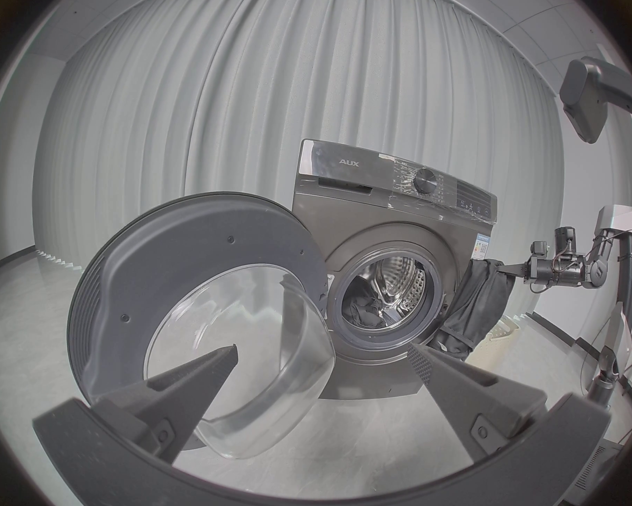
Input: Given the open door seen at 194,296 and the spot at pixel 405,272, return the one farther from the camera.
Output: The spot at pixel 405,272
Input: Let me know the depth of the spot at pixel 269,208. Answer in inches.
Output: ~8.7 inches
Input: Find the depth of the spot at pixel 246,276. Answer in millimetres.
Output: ~212 millimetres
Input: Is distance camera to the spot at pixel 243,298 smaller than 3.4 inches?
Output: No
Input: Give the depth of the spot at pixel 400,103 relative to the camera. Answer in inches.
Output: ~30.1 inches
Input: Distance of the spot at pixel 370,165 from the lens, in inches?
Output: ~14.6 inches
